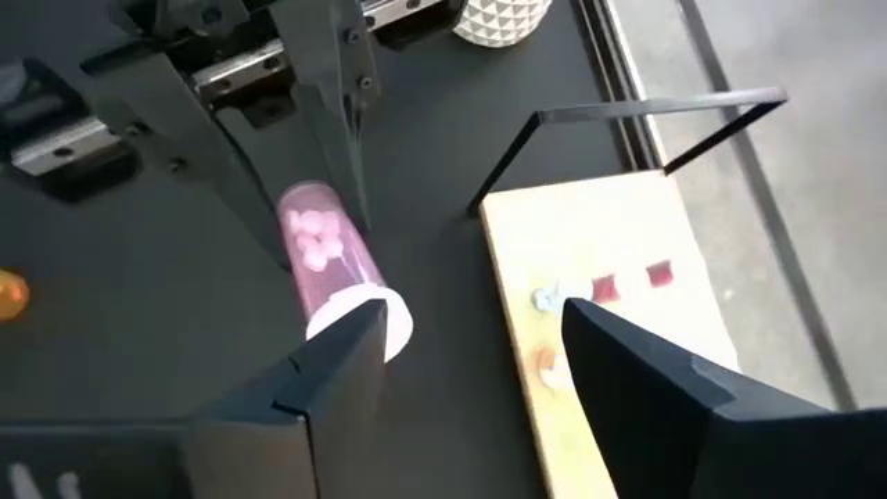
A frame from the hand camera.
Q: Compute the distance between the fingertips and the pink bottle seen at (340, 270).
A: About 4.0cm.
